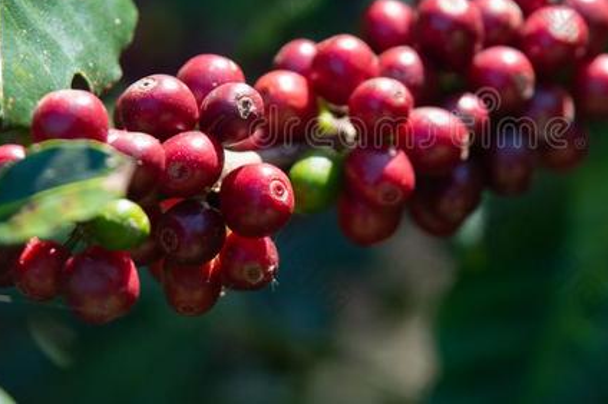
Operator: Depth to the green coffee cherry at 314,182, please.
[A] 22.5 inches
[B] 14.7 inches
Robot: [B]
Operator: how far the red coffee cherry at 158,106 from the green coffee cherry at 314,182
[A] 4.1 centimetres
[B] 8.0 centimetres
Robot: [A]
